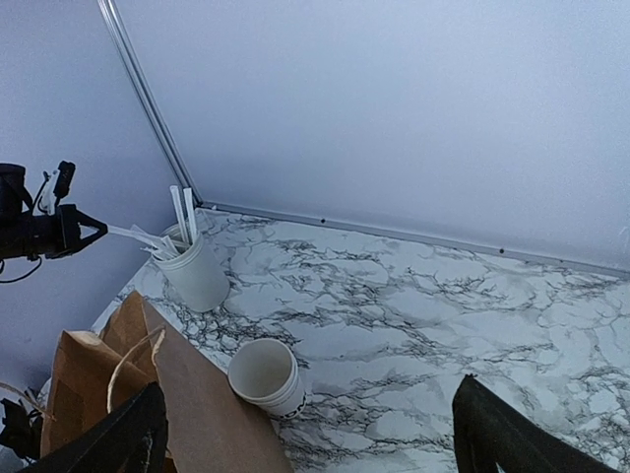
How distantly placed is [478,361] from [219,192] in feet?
2.557

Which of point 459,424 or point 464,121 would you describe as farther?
point 464,121

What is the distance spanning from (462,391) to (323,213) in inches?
28.10

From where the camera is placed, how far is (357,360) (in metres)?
0.512

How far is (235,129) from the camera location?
749 millimetres

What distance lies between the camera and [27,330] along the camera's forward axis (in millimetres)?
595

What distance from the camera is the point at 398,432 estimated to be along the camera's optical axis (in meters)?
0.409

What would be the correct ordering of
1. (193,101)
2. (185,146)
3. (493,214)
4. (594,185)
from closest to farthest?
(594,185) < (493,214) < (193,101) < (185,146)

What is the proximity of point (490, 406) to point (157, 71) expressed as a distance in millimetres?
908

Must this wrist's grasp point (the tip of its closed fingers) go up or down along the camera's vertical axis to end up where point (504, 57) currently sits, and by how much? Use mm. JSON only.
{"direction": "up", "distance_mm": 307}

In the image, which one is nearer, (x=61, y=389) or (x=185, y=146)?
(x=61, y=389)

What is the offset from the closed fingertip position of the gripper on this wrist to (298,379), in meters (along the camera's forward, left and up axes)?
(0.328, 0.012, -0.141)

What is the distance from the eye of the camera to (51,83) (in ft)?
1.882

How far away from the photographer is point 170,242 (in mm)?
622

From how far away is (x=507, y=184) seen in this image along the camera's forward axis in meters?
0.523

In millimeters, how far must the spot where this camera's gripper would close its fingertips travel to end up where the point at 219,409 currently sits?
248

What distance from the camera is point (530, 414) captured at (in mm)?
365

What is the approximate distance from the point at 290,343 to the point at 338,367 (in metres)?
0.097

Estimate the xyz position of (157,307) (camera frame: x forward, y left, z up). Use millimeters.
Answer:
(704, 338, -167)

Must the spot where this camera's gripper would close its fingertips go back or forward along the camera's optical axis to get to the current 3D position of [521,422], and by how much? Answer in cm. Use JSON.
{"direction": "back", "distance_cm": 3.1}

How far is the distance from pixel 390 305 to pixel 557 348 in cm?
30.4

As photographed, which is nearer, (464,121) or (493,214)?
(464,121)

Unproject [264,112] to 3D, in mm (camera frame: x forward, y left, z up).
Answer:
(679, 89, 253)

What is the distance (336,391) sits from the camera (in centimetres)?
48.1

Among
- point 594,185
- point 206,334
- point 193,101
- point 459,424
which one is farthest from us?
point 193,101

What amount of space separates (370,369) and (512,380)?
0.225m

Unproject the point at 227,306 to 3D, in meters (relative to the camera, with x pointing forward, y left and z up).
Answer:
(0.660, 0.159, -0.147)
